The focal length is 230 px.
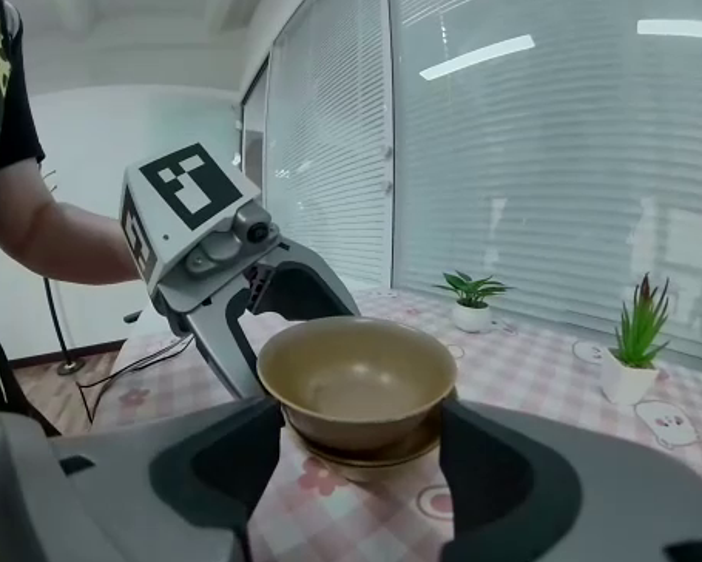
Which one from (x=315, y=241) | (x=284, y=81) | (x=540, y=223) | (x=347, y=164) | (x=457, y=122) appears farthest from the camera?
(x=284, y=81)

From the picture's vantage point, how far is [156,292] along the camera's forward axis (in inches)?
5.33

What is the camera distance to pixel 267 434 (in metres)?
0.076

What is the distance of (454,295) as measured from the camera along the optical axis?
0.524 meters

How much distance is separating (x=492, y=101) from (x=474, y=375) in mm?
534

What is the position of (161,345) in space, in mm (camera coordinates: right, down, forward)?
(-307, 101, 308)

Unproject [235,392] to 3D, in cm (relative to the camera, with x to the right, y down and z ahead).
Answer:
(-7.0, 6.7, 12.3)

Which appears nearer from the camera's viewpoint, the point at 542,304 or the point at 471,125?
the point at 542,304

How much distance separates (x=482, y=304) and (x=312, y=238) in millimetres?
811

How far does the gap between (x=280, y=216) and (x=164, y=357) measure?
114.3 cm

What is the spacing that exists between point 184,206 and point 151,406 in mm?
210

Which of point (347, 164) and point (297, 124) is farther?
point (297, 124)

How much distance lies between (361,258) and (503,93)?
590mm

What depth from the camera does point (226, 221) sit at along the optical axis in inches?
5.87

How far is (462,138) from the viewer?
0.449 metres

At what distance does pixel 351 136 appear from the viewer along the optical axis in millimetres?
729

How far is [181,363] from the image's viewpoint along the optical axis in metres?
0.263

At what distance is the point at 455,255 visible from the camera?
0.512m

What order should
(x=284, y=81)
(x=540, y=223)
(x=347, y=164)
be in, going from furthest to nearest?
(x=284, y=81)
(x=347, y=164)
(x=540, y=223)

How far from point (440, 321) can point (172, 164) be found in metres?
0.426

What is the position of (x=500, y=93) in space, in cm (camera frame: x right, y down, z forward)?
(30.7, -39.4, 35.7)

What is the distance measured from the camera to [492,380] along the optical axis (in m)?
0.227

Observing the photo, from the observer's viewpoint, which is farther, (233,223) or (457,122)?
(457,122)
